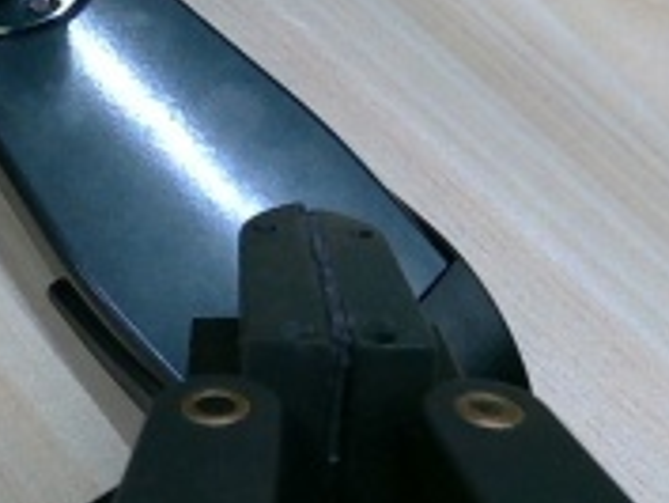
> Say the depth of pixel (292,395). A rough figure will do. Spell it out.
Three inches.
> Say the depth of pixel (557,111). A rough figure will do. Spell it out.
Six inches.
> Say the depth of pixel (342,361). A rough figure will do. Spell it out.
Three inches.
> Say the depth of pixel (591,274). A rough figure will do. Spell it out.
Six inches.
